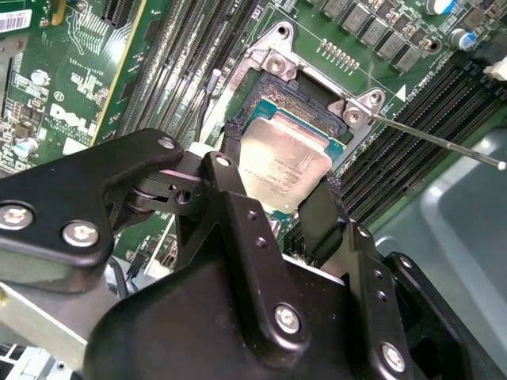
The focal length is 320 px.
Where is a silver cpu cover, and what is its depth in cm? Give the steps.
Location: (283, 161)
Edges: (244, 132), (313, 188)
Size in the image = sqrt((313 - 244)^2 + (188 - 132)^2) = 89 px
True size: about 4.3 cm
Depth = focal length * true size / size in the image = 320 * 4.3 / 89 = 15.5 cm
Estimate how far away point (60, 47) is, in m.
0.150
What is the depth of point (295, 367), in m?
0.061
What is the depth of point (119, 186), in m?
0.083
